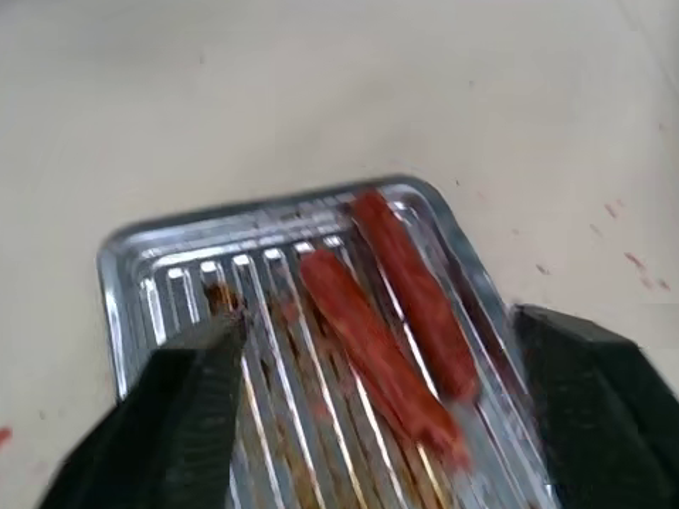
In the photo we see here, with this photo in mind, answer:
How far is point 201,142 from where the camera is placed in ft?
0.792

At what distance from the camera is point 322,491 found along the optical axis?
0.553 ft

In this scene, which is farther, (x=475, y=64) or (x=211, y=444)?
(x=475, y=64)

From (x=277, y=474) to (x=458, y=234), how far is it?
0.365ft

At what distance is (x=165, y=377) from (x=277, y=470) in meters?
0.109

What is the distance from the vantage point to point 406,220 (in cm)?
21.9

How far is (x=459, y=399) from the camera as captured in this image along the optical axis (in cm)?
18.4

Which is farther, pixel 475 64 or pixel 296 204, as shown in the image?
pixel 475 64

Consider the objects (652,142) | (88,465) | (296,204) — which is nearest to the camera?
(88,465)

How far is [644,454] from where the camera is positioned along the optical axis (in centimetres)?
6.0

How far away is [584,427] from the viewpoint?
0.072 m

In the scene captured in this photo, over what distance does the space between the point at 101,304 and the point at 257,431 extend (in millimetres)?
71

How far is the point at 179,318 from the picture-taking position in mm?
193

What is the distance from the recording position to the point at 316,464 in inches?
6.79

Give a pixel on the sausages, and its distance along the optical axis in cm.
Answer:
[374,345], 18.3 cm

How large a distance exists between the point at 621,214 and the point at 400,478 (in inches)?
6.15

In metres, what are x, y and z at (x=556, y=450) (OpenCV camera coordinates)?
(0.032, 0.029, 0.081)

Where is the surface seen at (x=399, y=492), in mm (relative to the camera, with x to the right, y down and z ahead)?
(18, 74, 170)
